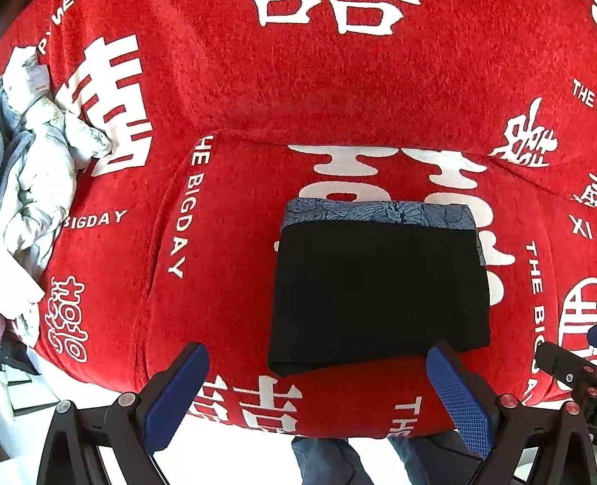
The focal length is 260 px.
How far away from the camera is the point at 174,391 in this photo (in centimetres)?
7.9

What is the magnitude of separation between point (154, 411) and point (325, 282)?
241 millimetres

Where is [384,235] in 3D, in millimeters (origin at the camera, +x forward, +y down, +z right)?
(301, -9, 102)

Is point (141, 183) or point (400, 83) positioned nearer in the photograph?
point (400, 83)

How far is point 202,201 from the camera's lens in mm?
424

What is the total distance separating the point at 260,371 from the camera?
0.32m

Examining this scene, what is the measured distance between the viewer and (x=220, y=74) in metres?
0.34

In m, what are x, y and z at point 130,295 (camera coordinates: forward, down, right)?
(0.380, 0.084, -0.294)

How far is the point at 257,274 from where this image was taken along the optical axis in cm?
36.8

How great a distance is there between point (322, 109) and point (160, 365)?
484 millimetres

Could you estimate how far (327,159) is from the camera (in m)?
0.43

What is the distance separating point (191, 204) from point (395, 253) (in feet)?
1.10

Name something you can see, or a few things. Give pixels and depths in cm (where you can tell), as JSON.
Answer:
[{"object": "pants", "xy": [378, 288], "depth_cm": 28.3}, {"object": "red sofa cushion", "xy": [229, 255], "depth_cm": 38.1}, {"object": "white floor", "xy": [229, 466]}]

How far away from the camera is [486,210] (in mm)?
373

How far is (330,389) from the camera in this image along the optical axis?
307 millimetres

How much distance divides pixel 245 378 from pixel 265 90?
0.43 metres
